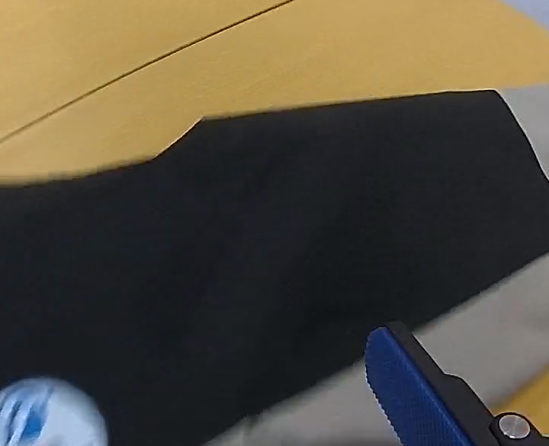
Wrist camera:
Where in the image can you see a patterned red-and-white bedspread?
Not in the image.
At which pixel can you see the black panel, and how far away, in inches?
(233, 223), 10 inches
